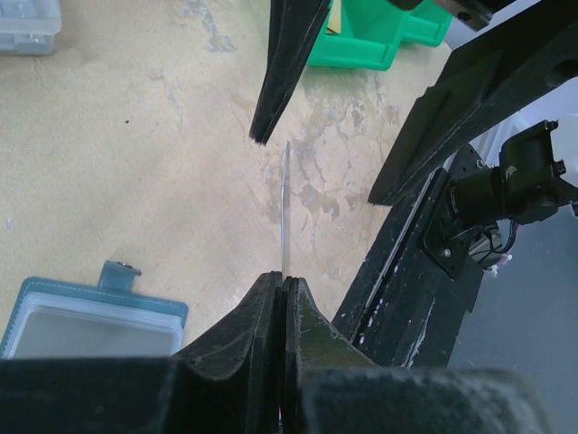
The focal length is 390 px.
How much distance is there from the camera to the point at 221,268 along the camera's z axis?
316mm

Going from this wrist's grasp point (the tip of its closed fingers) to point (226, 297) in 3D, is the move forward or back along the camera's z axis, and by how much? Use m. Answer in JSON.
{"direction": "forward", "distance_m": 0.164}

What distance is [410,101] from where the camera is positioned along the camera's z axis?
51.1 centimetres

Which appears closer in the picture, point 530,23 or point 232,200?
point 530,23

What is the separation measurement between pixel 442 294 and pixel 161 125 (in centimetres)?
34.6

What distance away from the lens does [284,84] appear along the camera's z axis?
0.135 m

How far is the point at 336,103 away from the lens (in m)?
0.435

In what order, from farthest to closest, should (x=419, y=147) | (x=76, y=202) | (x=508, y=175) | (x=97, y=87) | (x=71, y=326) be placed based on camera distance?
(x=508, y=175), (x=97, y=87), (x=76, y=202), (x=71, y=326), (x=419, y=147)

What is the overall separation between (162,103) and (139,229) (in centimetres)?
10.8

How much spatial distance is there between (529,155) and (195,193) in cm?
33.3

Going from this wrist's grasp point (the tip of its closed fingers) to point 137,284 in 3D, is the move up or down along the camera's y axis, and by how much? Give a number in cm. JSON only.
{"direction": "down", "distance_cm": 2.2}

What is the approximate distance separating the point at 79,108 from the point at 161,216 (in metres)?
0.097

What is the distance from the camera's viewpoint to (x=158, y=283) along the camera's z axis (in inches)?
11.30

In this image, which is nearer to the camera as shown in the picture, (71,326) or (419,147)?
(419,147)

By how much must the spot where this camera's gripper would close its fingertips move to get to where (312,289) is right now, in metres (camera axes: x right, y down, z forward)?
(0.024, 0.042, 0.209)

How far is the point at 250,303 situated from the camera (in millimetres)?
108

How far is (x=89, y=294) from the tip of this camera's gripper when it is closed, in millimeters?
167

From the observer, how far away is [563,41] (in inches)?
4.27

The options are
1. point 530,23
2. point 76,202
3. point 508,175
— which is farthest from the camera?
point 508,175

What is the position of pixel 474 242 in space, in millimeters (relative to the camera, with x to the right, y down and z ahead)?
(234, 32, 480)

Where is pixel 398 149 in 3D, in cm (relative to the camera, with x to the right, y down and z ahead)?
(4.7, -2.9, 16.4)

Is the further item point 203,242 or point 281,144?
point 281,144

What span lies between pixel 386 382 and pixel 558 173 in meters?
0.413

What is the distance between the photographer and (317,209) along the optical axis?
0.383 meters

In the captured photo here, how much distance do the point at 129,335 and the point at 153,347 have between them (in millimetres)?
17

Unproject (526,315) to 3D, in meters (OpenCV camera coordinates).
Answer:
(0.330, 0.136, 0.523)

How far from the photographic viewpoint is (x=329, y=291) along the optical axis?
1.206ft
